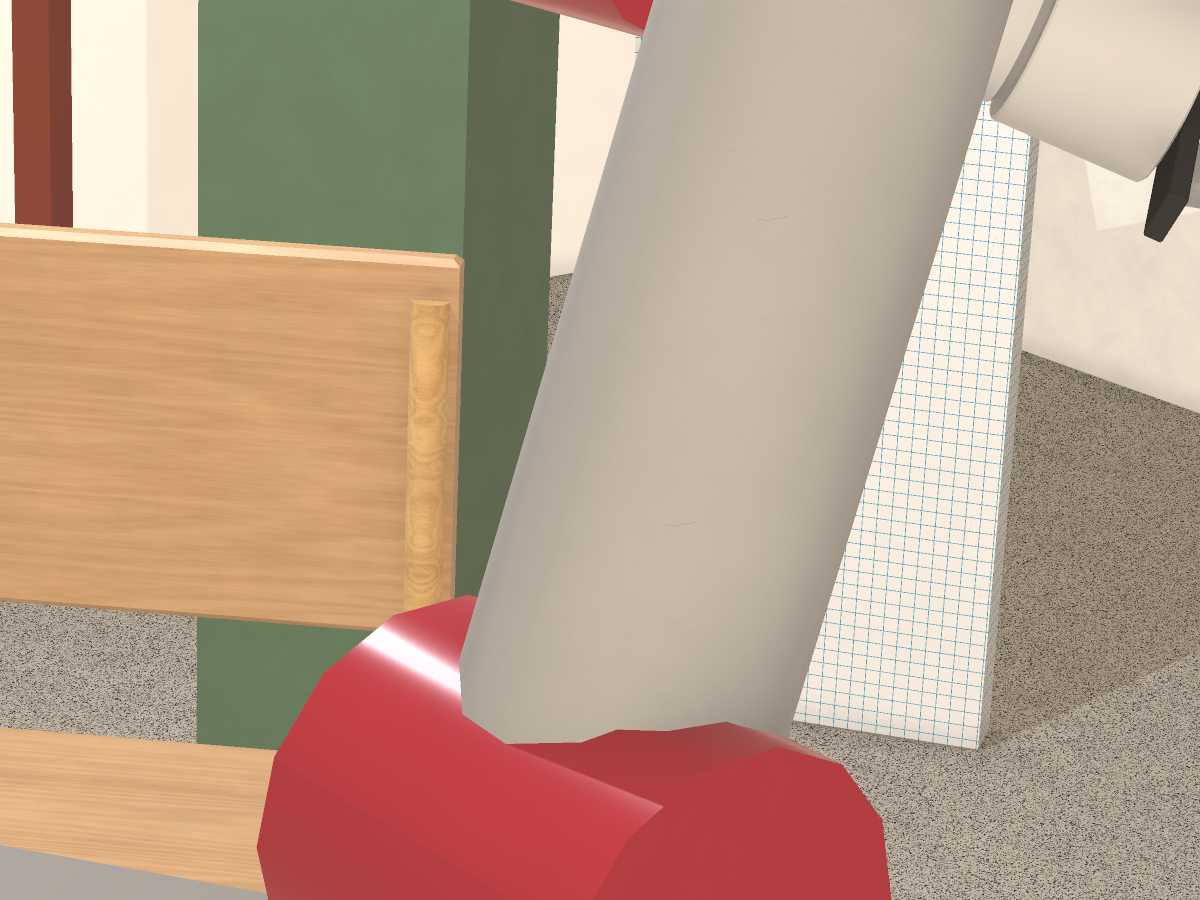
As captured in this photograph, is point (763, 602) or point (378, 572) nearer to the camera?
point (763, 602)

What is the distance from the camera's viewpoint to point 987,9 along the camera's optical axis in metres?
0.777

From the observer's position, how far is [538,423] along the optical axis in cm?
80.1

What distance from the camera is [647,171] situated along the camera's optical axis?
779mm

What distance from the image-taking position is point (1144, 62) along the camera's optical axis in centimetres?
94.6

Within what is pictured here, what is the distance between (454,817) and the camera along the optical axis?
2.563ft

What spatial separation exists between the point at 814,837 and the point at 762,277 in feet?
0.443

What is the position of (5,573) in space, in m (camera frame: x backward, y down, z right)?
(-2.421, 0.090, -0.434)

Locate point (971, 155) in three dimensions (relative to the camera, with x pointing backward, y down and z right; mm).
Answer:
(-3440, -306, 386)

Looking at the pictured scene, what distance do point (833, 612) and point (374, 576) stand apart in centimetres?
132.3

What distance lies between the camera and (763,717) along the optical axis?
79.3 centimetres

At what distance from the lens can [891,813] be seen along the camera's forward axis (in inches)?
137.14

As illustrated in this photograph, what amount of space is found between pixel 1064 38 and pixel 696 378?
232 mm

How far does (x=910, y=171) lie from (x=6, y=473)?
5.581ft

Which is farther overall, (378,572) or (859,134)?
(378,572)

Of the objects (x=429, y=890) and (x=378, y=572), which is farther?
(x=378, y=572)

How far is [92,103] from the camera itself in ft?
15.519

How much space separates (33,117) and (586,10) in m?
3.036

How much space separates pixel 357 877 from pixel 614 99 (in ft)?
15.067

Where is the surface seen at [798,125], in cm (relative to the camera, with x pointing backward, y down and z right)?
(-76.2, -7.5, 4.6)

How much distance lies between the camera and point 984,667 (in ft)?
11.838
